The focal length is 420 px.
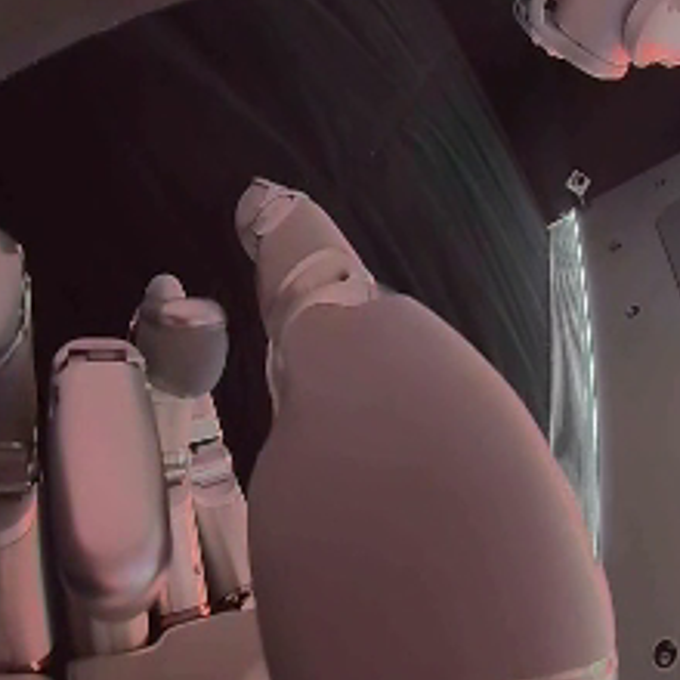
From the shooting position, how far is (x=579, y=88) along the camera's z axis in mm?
2522

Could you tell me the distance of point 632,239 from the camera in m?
2.392

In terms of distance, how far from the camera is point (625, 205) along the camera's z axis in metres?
2.625

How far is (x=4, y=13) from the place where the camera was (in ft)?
0.542

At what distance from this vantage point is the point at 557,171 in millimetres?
2837

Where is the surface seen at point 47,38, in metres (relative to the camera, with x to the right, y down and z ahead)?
(-0.202, -0.179, 0.223)

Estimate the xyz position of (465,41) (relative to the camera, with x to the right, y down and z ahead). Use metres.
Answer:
(0.863, -1.569, 2.473)

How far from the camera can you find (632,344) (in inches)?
75.51

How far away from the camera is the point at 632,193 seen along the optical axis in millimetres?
2648

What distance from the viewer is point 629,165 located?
2.732 m

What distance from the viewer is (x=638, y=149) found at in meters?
2.659

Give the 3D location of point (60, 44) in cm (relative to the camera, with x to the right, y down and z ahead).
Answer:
(-20.5, -18.6, 24.1)
